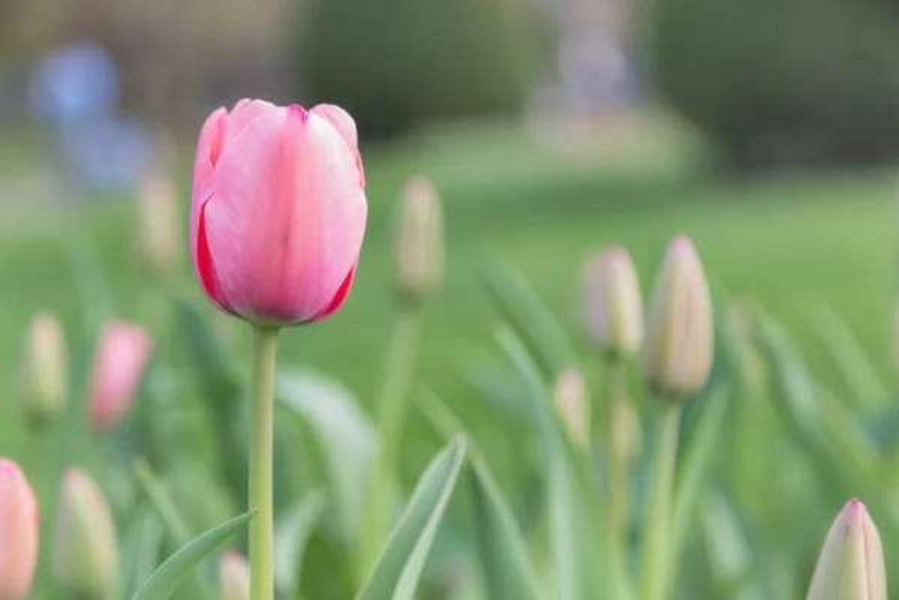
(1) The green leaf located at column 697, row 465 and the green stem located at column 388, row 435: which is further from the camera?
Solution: The green stem.
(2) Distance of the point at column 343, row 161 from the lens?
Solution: About 660 mm.
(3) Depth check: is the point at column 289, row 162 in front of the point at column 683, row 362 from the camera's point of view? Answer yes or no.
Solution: Yes.
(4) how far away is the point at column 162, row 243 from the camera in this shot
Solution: About 1179 mm.
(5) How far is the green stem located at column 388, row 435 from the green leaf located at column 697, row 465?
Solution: About 225 mm.
